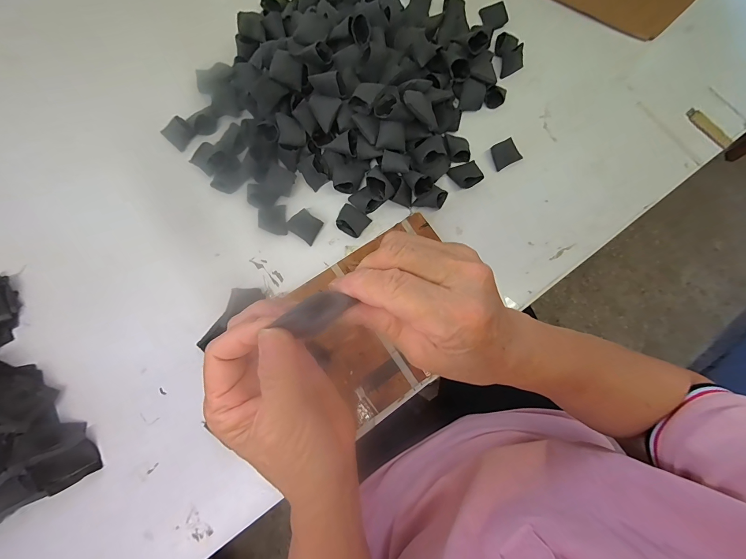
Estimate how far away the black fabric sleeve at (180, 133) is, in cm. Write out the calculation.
Edges: (168, 122), (190, 142)
True size ≈ 4.0 cm
Size in the image = sqrt((190 - 168)^2 + (142 - 122)^2) = 30 px
Focal length ≈ 320 px
Depth = focal length * true size / size in the image = 320 * 4.0 / 30 = 42.7 cm
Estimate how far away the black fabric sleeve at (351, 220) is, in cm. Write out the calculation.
Edges: (339, 212), (365, 229)
True size ≈ 4.0 cm
Size in the image = sqrt((365 - 339)^2 + (229 - 212)^2) = 31 px
Depth = focal length * true size / size in the image = 320 * 4.0 / 31 = 41.3 cm
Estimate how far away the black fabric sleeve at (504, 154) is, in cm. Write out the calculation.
Edges: (493, 161), (517, 148)
True size ≈ 3.9 cm
Size in the image = sqrt((517 - 493)^2 + (161 - 148)^2) = 27 px
Depth = focal length * true size / size in the image = 320 * 3.9 / 27 = 46.2 cm
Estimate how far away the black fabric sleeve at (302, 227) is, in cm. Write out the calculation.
Edges: (292, 216), (318, 234)
True size ≈ 4.2 cm
Size in the image = sqrt((318 - 292)^2 + (234 - 216)^2) = 32 px
Depth = focal length * true size / size in the image = 320 * 4.2 / 32 = 42.0 cm
